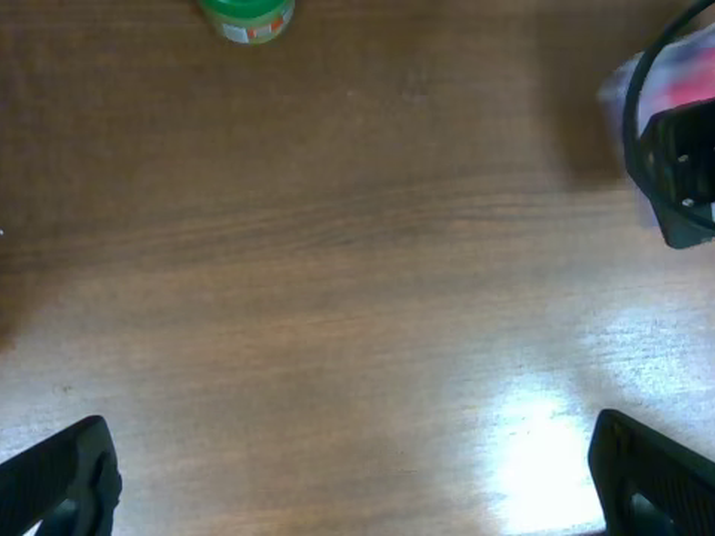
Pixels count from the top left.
distance from camera to the point at 525,94 - 0.388 m.
the point at 192,353 / the point at 195,219 distance - 0.106 m.
deeper object, the point at 195,219 vs the point at 471,456 - The point at 471,456.
